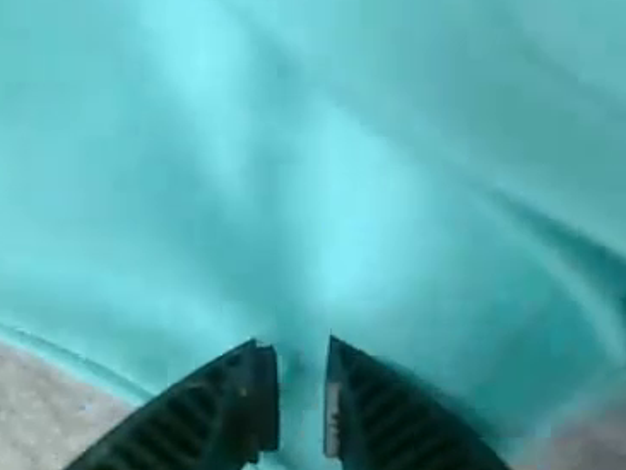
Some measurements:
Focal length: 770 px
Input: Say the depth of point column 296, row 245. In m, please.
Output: 0.129 meters.
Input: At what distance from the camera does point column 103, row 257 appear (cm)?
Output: 14.1 centimeters.
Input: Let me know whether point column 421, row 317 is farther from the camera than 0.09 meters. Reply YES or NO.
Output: YES.
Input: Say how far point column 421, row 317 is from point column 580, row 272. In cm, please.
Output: 2.6 centimeters.
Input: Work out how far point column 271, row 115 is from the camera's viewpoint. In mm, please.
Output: 119 millimeters.
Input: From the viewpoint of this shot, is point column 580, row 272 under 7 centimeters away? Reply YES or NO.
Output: NO.
